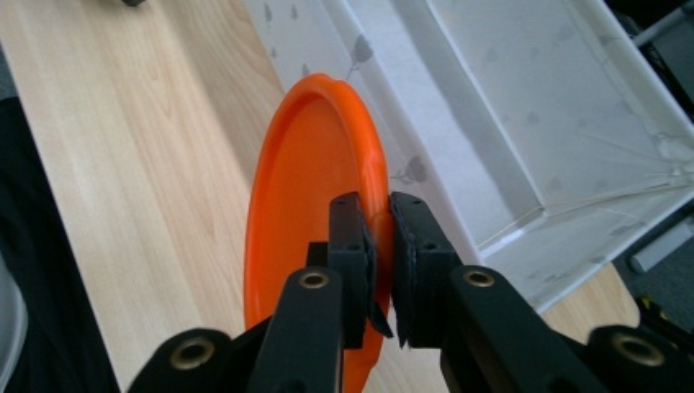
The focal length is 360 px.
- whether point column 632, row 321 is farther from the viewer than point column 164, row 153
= Yes
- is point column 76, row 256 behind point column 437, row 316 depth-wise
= Yes
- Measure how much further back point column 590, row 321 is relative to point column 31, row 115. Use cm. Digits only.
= 9.0
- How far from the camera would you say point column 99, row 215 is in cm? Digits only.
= 35.0
